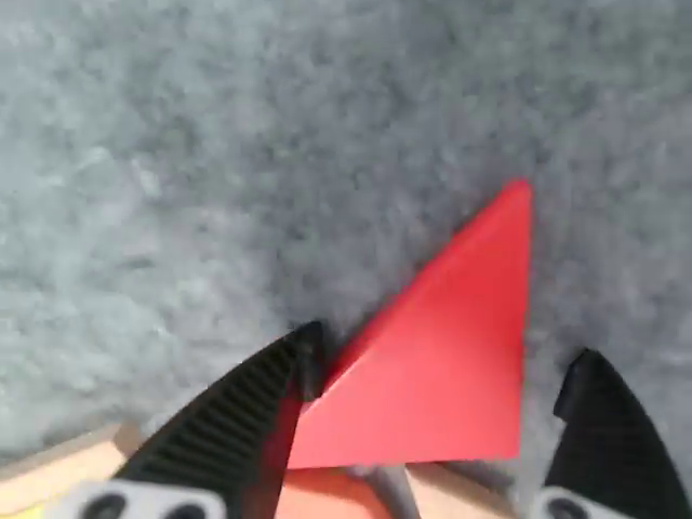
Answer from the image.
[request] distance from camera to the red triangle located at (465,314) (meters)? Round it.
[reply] 0.11 m
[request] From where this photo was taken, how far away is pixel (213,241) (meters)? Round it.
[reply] 0.11 m
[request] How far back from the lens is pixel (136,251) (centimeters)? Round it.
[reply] 11 cm
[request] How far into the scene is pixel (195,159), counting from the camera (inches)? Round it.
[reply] 4 in
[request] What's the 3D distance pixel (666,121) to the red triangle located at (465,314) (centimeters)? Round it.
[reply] 6 cm
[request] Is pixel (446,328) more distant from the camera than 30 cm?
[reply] no
